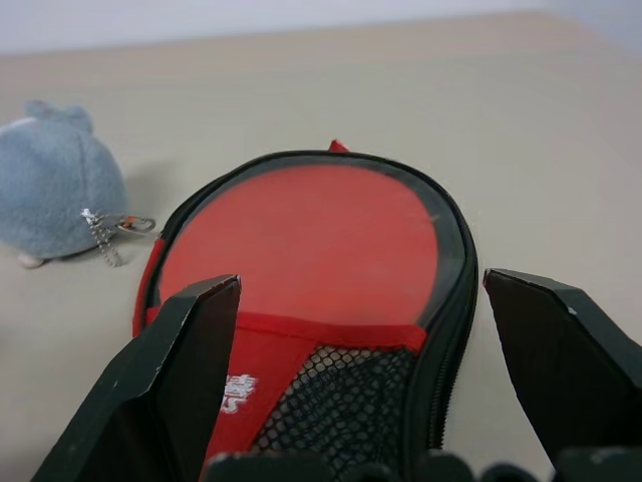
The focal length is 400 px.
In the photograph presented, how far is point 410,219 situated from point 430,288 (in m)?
0.053

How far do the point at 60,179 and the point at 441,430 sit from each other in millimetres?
221

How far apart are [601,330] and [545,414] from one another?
0.070 feet

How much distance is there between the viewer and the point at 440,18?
584 mm

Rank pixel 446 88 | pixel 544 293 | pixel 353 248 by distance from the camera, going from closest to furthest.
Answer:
1. pixel 544 293
2. pixel 353 248
3. pixel 446 88

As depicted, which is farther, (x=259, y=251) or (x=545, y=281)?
(x=259, y=251)

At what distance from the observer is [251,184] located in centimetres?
26.5

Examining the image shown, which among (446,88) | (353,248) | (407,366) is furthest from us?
(446,88)

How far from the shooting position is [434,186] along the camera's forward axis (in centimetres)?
24.5

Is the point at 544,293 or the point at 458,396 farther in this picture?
the point at 458,396

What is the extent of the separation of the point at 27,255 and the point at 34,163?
0.195ft

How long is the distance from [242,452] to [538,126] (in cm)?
32.3

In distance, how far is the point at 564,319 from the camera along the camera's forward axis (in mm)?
73

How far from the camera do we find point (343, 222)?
0.750 feet

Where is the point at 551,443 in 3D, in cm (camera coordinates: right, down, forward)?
(4.4, 3.8, 7.5)

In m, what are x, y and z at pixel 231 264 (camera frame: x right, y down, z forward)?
(-0.046, 0.012, 0.209)

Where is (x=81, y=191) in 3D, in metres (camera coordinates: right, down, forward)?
(-0.131, -0.028, 0.217)

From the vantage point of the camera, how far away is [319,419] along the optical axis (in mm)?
140

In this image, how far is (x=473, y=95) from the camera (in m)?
0.370

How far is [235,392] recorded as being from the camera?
0.146 metres

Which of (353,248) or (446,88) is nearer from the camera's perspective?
(353,248)

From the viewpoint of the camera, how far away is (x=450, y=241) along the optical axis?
0.209 meters

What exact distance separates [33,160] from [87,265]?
6.5cm
